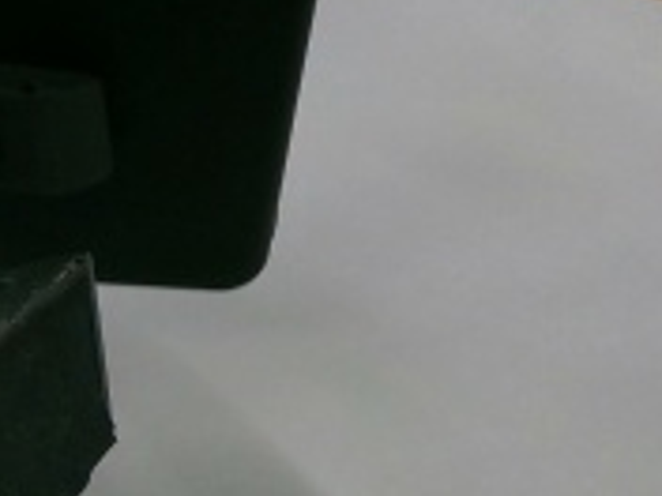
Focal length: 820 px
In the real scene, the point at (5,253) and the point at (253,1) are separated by 8.2 centimeters, point to point.
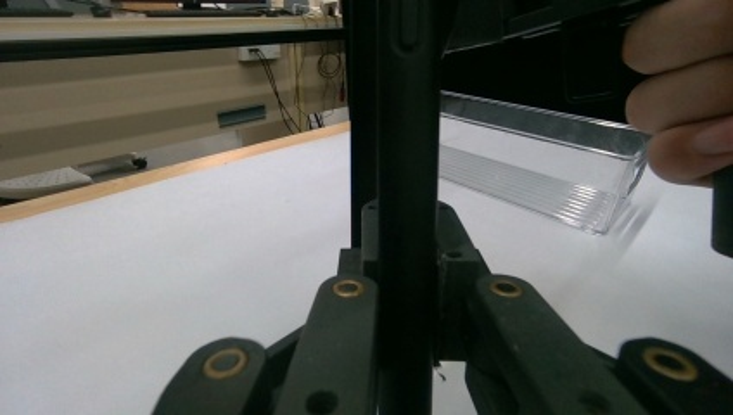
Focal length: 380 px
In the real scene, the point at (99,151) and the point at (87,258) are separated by 121.6 centimeters, point to point.
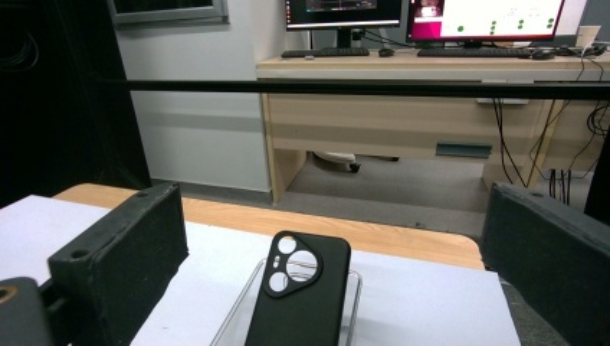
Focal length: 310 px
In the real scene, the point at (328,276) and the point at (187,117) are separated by 157.5 centimeters, point to point.
